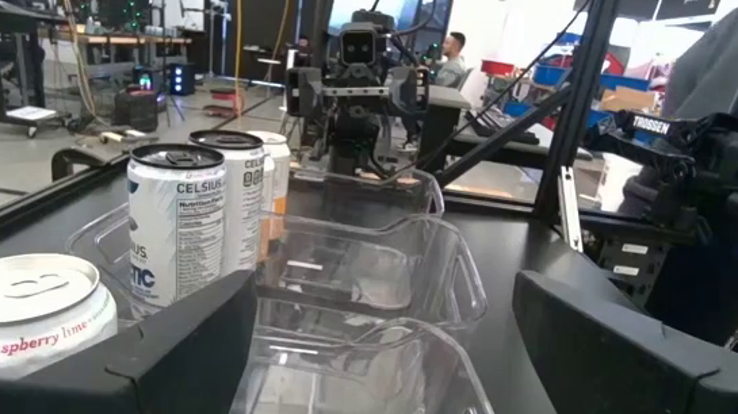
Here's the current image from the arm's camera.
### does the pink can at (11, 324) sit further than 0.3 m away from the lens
No.

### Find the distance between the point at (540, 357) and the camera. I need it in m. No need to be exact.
0.1 m.

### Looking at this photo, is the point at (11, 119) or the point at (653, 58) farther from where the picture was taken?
The point at (653, 58).

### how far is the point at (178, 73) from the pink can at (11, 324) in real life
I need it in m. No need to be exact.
4.2 m.

